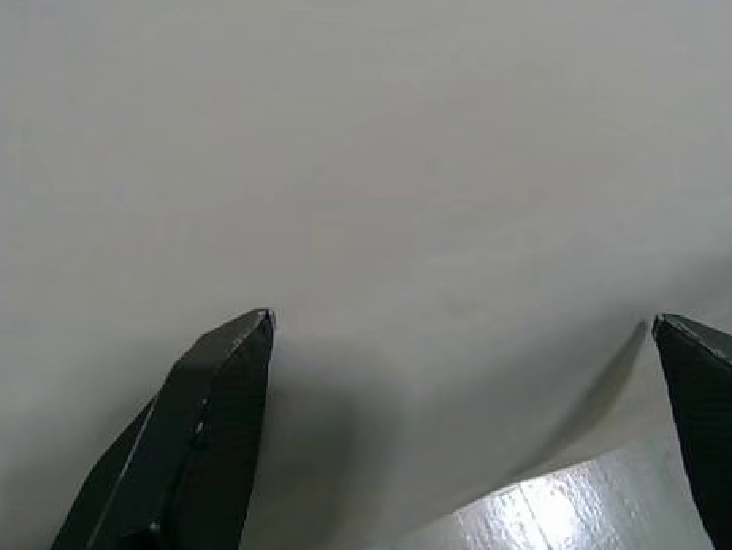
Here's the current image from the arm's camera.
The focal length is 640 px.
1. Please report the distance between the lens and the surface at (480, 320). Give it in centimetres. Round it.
11 cm
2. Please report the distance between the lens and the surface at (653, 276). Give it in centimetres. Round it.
11 cm
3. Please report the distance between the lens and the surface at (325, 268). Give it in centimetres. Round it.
11 cm
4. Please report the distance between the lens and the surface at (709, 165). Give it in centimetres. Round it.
12 cm
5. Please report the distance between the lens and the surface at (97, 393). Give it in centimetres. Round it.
10 cm
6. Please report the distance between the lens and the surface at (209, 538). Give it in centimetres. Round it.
8 cm
